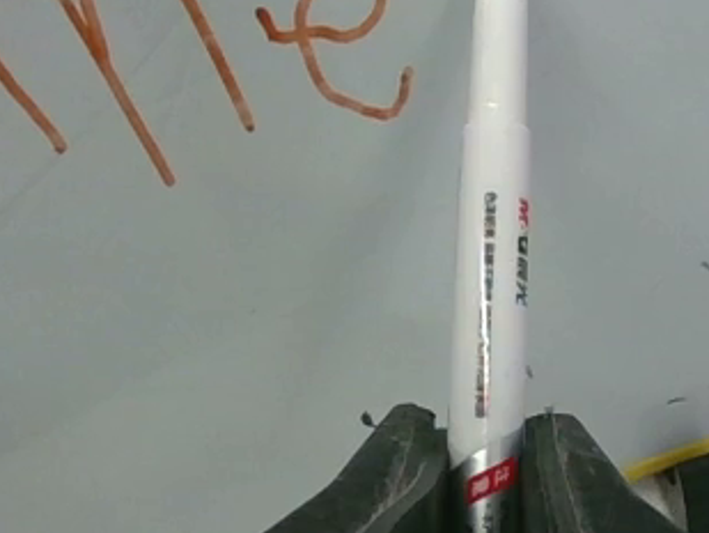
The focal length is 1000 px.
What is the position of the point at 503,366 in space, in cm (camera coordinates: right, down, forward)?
(1.9, 1.3, 12.5)

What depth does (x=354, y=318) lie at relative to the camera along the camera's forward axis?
0.640 feet

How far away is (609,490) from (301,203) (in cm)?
8.6

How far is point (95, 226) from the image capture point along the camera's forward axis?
168 mm

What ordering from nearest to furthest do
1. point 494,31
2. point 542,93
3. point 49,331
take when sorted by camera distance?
point 494,31 < point 542,93 < point 49,331

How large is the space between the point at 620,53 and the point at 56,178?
91 millimetres

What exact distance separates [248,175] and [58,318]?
4.5 centimetres

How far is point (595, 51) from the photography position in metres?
0.16

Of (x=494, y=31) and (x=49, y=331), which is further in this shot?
(x=49, y=331)

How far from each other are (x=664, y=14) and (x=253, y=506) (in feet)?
0.47

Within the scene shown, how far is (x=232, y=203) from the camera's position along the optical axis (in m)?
0.17

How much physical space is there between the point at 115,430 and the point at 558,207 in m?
0.10

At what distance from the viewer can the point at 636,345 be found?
21.6 cm

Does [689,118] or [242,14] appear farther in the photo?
[689,118]

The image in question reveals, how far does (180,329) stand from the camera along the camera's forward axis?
18.9 centimetres

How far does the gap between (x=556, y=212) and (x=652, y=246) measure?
0.03m

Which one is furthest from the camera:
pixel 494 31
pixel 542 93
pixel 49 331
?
pixel 49 331

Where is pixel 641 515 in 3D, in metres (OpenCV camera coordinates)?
(0.028, 0.024, 0.094)

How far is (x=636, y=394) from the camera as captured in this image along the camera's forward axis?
0.748ft

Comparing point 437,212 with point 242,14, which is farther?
point 437,212

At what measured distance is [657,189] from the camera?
0.18 meters

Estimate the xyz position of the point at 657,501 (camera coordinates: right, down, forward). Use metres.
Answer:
(0.083, 0.064, 0.262)

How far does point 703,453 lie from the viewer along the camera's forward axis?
25.0 centimetres
